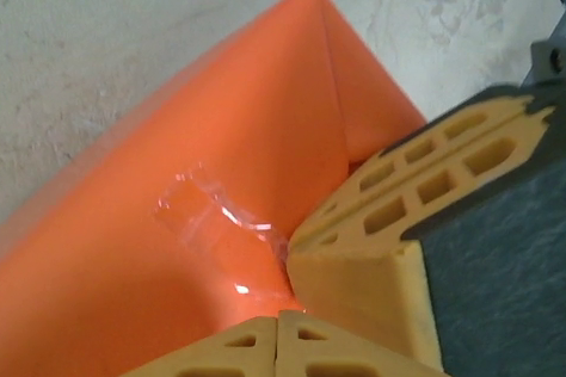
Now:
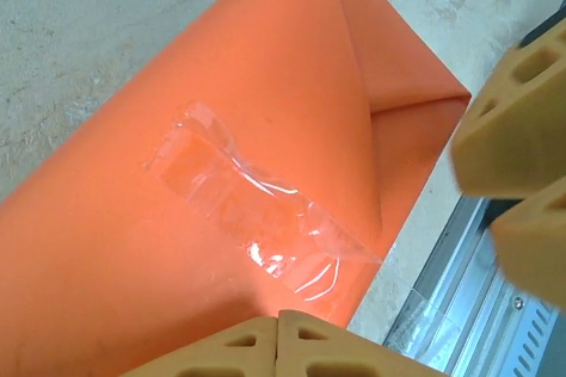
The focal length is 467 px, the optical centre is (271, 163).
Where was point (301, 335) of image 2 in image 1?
on the gripper
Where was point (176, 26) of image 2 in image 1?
[180, 42]
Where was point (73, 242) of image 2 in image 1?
[95, 275]
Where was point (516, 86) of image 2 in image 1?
moved
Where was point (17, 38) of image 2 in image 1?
[29, 49]
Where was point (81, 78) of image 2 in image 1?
[88, 89]
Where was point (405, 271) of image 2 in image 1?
hidden
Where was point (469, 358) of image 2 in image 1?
hidden
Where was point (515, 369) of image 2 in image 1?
out of view
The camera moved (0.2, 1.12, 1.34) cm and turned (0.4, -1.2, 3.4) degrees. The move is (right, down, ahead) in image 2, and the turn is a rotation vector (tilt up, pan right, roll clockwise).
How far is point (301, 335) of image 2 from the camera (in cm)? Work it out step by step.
Match in image 1: it moves with the camera, so can't triangulate
Depth by eye ≈ 8.2 cm
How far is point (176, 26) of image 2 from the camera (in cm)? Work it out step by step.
Match in image 1: (180, 42)
Lens distortion: small
With the camera's turn undone = (180, 42) rotated by (-0.4, 1.2, -3.4) degrees = (183, 51)
Shift in y = 51 - 26 = 25 px
Pixels from centre = 51 - 163 = -112 px
Depth = (focal length · move down - pixels from centre · move ahead) / shift = (467 · 1.12 - (-112) · 1.34) / 25 = (523.04 - (-150.08)) / 25 = 673.12 / 25 = 26.9 cm
